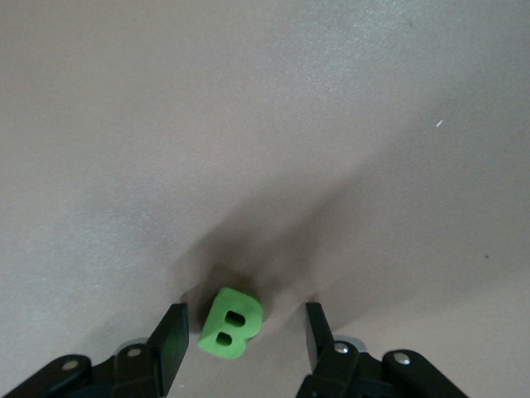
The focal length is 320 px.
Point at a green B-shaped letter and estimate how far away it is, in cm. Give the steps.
Position in the image: (234, 321)
Opposite edges: (220, 356), (244, 294)
Apparent size = √((244 - 220)² + (356 - 294)²) = 66 px
Actual size ≈ 3.2 cm
Depth = focal length · actual size / apparent size = 320 · 3.2 / 66 = 15.5 cm
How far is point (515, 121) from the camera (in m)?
0.134
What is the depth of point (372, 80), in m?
0.133
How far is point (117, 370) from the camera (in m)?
0.102
